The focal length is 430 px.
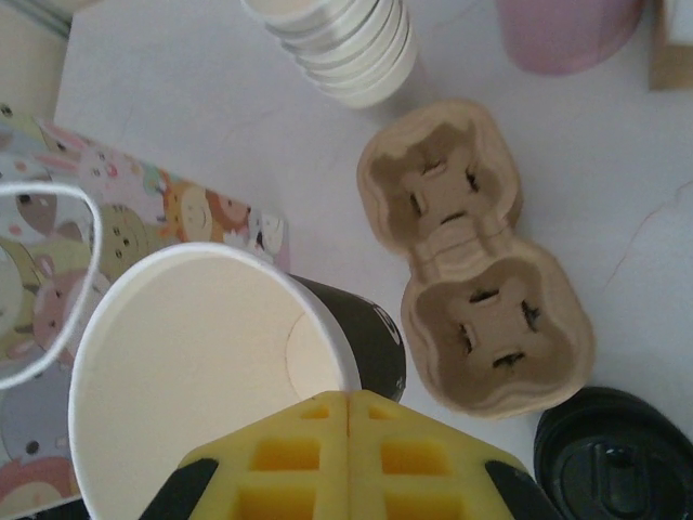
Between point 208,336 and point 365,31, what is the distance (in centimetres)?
21.2

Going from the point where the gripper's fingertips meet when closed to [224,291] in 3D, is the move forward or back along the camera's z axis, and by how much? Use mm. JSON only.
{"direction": "forward", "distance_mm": 53}

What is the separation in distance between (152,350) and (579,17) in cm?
34.1

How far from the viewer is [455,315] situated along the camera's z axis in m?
0.313

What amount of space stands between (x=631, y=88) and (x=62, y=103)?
81.1 cm

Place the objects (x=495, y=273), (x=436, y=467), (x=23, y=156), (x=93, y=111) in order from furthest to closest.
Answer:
1. (x=93, y=111)
2. (x=495, y=273)
3. (x=23, y=156)
4. (x=436, y=467)

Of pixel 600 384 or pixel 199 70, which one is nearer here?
pixel 600 384

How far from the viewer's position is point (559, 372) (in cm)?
24.9

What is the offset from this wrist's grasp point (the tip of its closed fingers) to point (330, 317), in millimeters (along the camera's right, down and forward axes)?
(-5, -20, 10)

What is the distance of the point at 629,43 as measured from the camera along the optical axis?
33.1 centimetres

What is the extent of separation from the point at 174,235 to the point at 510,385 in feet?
0.811

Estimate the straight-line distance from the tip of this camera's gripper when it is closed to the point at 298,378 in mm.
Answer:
97

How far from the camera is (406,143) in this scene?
1.055ft

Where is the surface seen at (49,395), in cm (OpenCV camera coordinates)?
(-15.0, 6.9, 21.4)

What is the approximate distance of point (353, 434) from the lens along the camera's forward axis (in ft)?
0.233

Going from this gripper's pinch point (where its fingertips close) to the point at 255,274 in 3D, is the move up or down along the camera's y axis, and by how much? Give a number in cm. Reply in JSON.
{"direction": "up", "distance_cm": 2.9}

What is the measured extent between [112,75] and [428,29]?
50.9 cm

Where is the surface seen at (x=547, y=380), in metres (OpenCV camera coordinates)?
(0.120, 0.071, 0.249)

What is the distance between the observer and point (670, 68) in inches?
11.57

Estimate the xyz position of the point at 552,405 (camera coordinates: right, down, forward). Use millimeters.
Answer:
(119, 83, 242)

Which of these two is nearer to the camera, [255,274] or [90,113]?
[255,274]

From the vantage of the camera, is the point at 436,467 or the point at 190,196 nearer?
the point at 436,467

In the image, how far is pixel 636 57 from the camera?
0.328 meters

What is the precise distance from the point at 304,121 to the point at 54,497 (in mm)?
384

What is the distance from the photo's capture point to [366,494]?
5.6 cm

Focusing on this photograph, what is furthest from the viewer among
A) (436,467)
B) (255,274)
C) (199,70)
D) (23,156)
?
(199,70)

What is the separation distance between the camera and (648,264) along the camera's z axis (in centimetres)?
30.0
